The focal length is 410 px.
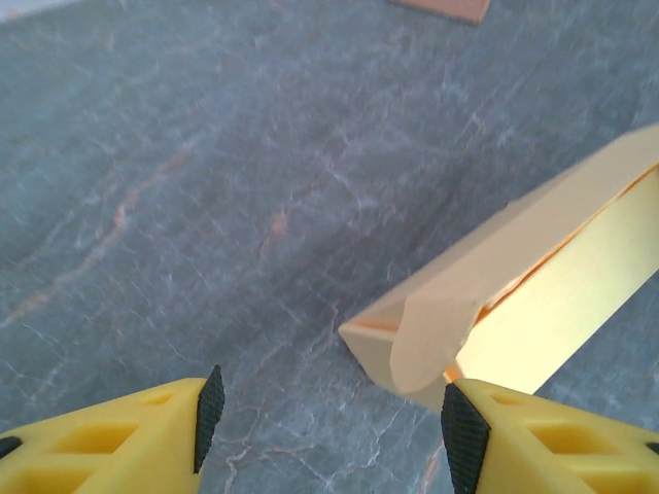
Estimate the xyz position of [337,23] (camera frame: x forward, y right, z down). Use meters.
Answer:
(0.407, 0.013, -0.227)

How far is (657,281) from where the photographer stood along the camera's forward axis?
279mm

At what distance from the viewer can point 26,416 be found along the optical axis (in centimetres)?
22.4

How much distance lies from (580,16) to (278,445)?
508 mm

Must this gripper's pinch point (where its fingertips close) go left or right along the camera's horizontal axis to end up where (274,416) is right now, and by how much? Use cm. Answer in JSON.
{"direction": "left", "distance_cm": 3.0}

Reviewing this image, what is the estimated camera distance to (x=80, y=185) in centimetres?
30.1

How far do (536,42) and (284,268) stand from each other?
0.352 meters

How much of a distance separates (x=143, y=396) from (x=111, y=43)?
40.9 centimetres

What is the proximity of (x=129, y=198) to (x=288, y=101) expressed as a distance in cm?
15.4

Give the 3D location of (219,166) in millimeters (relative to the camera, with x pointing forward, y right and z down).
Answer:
(314, -81, -63)

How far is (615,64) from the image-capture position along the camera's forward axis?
15.43 inches

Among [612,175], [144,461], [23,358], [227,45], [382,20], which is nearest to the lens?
[144,461]

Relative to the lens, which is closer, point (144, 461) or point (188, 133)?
point (144, 461)

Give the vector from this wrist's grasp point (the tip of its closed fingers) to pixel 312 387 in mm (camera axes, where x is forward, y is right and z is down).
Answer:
(144, -8, 47)

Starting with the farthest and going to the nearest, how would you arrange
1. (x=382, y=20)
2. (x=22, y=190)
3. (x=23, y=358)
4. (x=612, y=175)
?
1. (x=382, y=20)
2. (x=22, y=190)
3. (x=23, y=358)
4. (x=612, y=175)

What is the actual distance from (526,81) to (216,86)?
0.936ft

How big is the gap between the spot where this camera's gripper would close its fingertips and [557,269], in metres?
0.107

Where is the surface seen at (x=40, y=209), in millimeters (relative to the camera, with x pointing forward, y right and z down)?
(289, -205, -28)

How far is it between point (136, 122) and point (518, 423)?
35.0 cm

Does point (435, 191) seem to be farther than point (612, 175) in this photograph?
Yes

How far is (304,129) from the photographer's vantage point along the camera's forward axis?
336 mm

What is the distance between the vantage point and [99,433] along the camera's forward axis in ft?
0.235

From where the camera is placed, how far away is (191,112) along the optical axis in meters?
0.340

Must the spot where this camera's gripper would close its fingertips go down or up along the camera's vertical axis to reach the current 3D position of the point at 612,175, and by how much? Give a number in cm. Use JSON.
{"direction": "up", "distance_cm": 6.5}

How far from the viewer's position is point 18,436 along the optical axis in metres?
0.065

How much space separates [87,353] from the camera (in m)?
0.242

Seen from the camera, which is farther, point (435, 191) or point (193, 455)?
point (435, 191)
